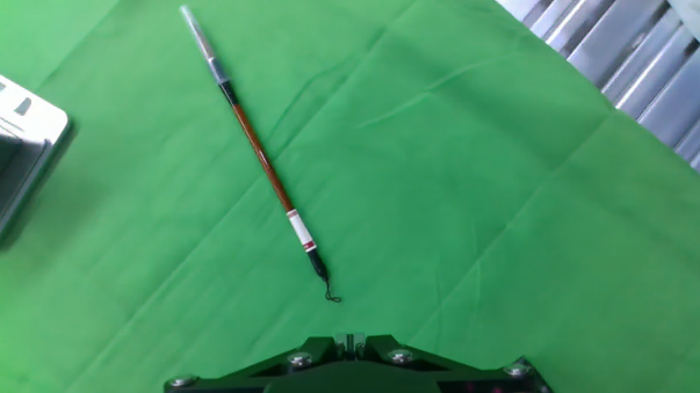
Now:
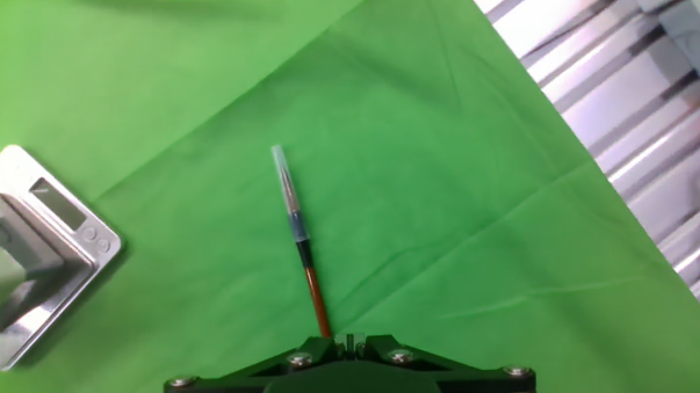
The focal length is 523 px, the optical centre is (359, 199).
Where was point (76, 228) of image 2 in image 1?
[24, 114]
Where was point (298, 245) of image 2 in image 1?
[221, 87]
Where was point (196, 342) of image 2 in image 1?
[152, 194]
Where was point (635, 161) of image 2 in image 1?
out of view
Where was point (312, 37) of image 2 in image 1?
out of view
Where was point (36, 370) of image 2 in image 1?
[13, 252]
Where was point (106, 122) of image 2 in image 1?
[34, 21]
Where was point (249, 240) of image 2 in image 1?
[179, 96]
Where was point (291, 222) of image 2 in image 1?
[211, 68]
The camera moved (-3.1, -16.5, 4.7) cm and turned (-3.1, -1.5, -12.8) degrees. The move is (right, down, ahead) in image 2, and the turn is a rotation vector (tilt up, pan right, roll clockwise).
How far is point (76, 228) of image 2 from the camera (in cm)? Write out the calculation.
Same point in image 1: (24, 114)
Lens distortion: small
With the camera's turn undone = (24, 114) rotated by (3.1, 1.5, 12.8) degrees = (68, 16)
Parallax in y = 16 - 228 = -212 px
Pixels from centre = 16 - 199 = -183 px
Depth = (focal length * move down - pixels from centre * move ahead) / parallax = (523 * (-16.5) - (-183) * 4.7) / (-212) = (-8629.5 - (-860.1)) / (-212) = -7769.4 / (-212) = 36.6 cm
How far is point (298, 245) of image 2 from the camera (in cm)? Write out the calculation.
Same point in image 1: (221, 87)
Lens distortion: small
With the camera's turn undone = (221, 87) rotated by (3.1, 1.5, 12.8) degrees = (265, 31)
Parallax in y = 31 - 245 = -214 px
Pixels from centre = 31 - 199 = -168 px
Depth = (focal length * move down - pixels from centre * move ahead) / parallax = (523 * (-16.5) - (-168) * 4.7) / (-214) = (-8629.5 - (-789.6)) / (-214) = -7839.9 / (-214) = 36.6 cm
